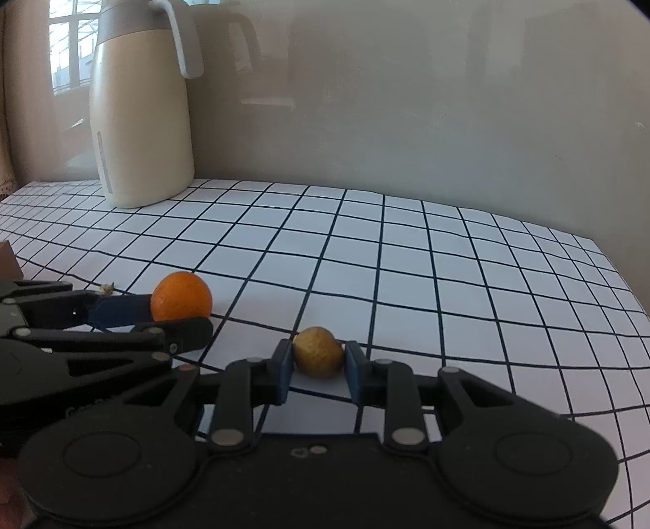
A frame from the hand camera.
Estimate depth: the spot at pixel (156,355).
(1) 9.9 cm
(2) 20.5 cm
1
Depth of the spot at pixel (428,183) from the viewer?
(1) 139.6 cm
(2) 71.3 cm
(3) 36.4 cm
3
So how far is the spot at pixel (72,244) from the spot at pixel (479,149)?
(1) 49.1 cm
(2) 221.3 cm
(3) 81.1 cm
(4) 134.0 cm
1
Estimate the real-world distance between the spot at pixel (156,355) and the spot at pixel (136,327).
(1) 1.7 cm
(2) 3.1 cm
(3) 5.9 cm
2
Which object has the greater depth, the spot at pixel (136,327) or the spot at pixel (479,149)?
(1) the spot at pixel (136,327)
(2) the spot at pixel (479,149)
2
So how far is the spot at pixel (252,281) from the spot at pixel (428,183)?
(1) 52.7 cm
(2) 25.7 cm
2
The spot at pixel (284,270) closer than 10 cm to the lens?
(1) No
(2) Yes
1
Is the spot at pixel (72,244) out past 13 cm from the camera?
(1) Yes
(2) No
1
